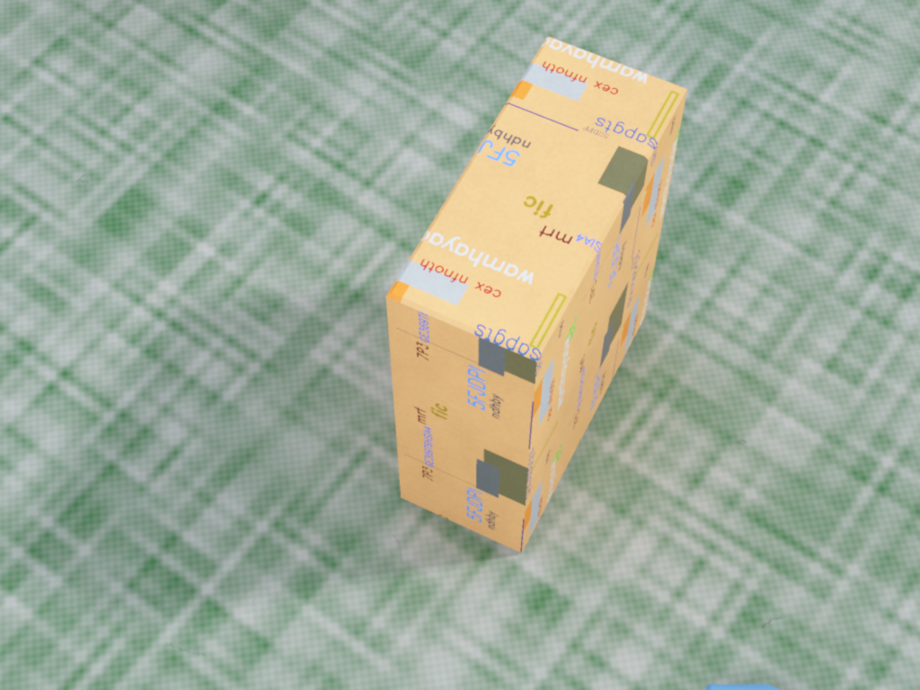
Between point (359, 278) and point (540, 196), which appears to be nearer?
point (540, 196)

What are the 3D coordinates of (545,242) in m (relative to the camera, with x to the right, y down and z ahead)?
(0.016, -0.019, 0.307)

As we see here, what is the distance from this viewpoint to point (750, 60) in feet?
1.456

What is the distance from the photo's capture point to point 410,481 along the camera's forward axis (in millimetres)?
367

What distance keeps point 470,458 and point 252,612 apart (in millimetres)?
64

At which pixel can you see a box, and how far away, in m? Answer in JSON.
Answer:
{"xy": [530, 289], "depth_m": 0.302}

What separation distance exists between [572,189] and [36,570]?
153 mm

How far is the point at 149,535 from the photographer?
373 mm

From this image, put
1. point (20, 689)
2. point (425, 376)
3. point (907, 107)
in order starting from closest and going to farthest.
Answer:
point (425, 376) → point (20, 689) → point (907, 107)

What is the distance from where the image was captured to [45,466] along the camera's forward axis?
382 millimetres

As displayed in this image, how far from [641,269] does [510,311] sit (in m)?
0.074

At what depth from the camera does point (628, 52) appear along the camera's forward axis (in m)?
0.445

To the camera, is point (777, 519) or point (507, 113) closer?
point (507, 113)

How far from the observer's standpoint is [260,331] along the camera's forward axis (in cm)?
40.0

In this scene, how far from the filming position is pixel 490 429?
326mm

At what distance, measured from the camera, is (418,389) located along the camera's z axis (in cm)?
32.7

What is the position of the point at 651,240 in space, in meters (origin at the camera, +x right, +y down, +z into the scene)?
(0.043, -0.023, 0.363)

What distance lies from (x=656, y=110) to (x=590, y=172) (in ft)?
0.067
